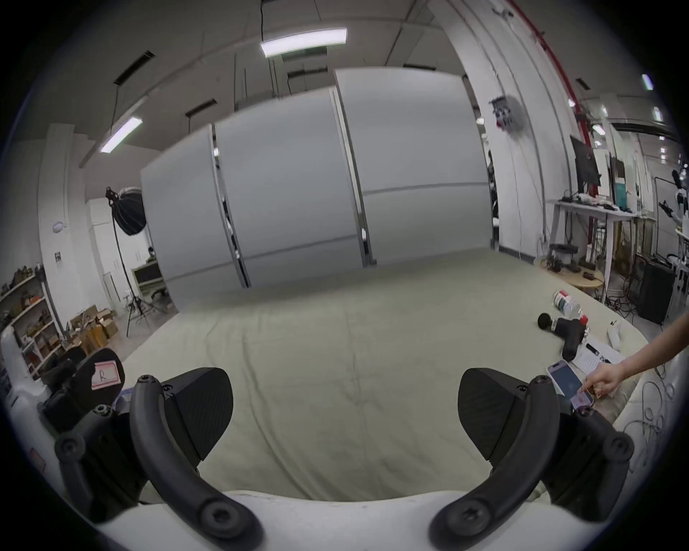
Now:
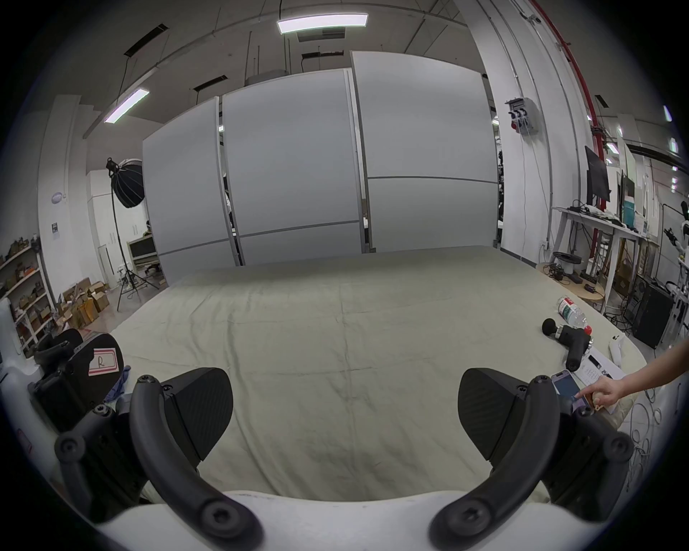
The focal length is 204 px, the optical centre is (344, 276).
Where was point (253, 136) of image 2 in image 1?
[248, 160]
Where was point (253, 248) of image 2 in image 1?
[258, 269]
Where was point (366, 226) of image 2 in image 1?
[365, 239]
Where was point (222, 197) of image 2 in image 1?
[223, 221]
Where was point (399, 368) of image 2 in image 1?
[403, 372]
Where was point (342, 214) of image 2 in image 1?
[341, 230]
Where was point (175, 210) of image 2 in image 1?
[178, 236]
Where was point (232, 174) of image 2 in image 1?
[231, 197]
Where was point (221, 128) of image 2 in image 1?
[216, 152]
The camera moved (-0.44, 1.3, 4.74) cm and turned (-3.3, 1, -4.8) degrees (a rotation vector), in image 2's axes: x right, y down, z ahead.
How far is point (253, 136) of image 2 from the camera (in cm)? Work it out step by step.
Match in image 1: (248, 160)
Lens distortion: too large to triangulate
Depth by eye ≈ 117.2 cm
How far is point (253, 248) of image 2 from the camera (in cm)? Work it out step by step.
Match in image 1: (258, 269)
Lens distortion: small
Corrected for the turn = (258, 269) rotated by (3.3, -1, 4.8) degrees = (255, 250)
Shift in x = 255 − 253 = 2 px, too small to triangulate
Depth by eye ≈ 149.4 cm
